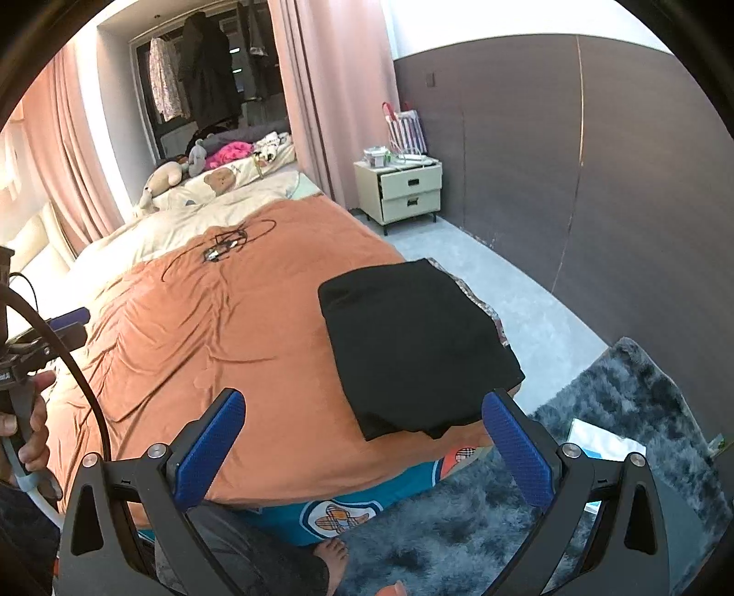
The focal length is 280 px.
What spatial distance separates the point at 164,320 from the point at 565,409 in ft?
3.567

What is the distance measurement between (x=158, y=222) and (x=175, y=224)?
0.135 meters

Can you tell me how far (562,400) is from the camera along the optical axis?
0.712 meters

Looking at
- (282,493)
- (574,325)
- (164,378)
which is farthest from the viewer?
(574,325)

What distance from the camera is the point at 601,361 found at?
0.773m

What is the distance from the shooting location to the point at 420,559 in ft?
1.554

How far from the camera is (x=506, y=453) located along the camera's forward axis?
0.300ft

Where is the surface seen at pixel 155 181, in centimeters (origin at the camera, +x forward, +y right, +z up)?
(125.0, -121.7, 75.7)

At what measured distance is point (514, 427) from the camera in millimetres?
87

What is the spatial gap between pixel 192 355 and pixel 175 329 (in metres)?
0.112

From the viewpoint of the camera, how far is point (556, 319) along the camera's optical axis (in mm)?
960

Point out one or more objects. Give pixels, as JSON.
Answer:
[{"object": "gray rug", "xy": [458, 540]}]

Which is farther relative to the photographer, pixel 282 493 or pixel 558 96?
pixel 558 96

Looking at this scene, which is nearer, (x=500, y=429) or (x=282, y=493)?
(x=500, y=429)

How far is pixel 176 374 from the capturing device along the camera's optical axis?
0.416 m

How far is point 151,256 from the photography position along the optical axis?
0.987 m

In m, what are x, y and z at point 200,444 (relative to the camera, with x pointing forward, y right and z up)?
(0.079, -0.055, -0.044)

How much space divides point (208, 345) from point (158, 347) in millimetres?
134
